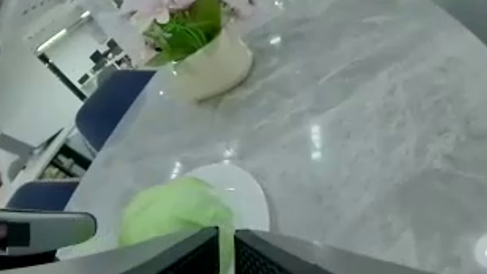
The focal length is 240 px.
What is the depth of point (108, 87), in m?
0.733
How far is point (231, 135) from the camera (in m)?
0.278
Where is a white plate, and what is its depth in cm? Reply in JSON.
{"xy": [233, 184], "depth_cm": 22.1}
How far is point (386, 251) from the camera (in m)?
0.112
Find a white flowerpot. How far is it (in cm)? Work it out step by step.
Position in the image: (218, 65)
Endpoints: (197, 51), (226, 91)
Size in pixels = √((226 − 197)² + (91 − 51)²) = 49 px
Actual size ≈ 7.0 cm
Distance from the camera = focal length × actual size ÷ size in pixels = 240 × 7.0 ÷ 49 = 34.3 cm
